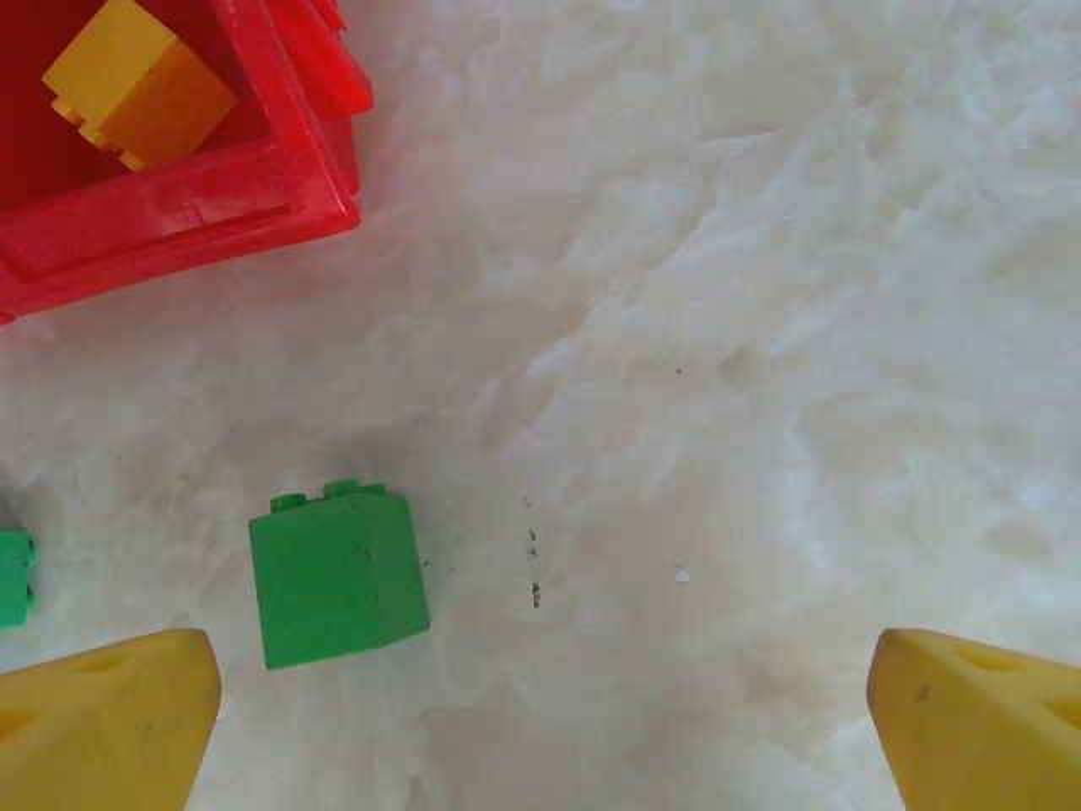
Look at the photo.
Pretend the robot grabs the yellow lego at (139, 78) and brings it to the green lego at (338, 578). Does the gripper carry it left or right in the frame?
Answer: Right
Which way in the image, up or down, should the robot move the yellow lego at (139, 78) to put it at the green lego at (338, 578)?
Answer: Down
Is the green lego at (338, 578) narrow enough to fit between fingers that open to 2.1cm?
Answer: No
